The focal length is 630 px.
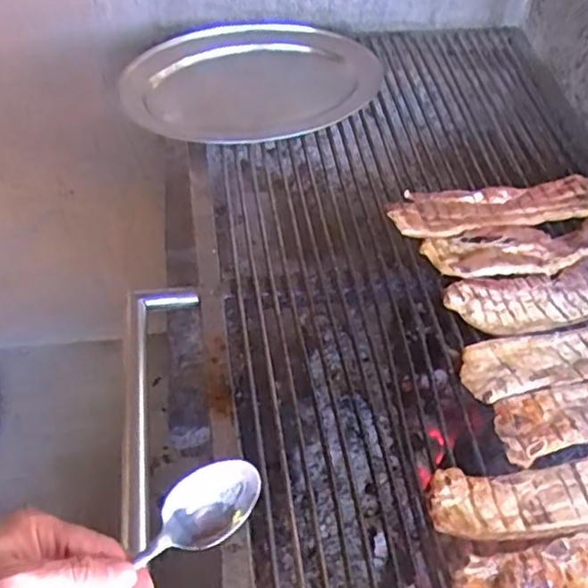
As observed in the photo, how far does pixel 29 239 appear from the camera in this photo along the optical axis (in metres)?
1.357

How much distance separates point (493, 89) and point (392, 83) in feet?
0.558

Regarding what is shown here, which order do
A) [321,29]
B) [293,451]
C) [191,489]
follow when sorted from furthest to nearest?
[321,29], [293,451], [191,489]

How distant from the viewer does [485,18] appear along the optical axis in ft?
3.502

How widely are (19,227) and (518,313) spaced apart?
105.6 centimetres

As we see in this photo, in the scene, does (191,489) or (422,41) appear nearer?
(191,489)

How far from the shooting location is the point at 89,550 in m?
0.372

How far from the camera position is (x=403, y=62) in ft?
3.417

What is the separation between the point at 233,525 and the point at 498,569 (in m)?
0.270

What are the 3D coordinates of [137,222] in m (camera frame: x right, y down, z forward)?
(-0.342, -0.157, 1.370)

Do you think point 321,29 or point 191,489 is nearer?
point 191,489

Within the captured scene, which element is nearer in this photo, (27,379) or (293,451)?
(293,451)

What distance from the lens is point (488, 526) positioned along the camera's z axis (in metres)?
0.564

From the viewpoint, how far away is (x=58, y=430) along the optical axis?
1551mm

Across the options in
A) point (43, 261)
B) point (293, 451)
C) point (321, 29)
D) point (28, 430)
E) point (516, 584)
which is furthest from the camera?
point (28, 430)

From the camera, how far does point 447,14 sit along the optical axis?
1.058 m

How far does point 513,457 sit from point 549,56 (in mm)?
713

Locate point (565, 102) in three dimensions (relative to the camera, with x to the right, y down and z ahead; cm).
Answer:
(42.5, -30.1, 99.1)

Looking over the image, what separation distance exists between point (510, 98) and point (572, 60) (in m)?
0.105

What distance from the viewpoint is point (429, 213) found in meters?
0.795

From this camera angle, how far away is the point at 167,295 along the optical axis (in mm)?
691

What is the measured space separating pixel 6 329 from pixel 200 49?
0.920m

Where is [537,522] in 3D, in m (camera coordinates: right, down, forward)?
(0.215, 0.201, 0.567)
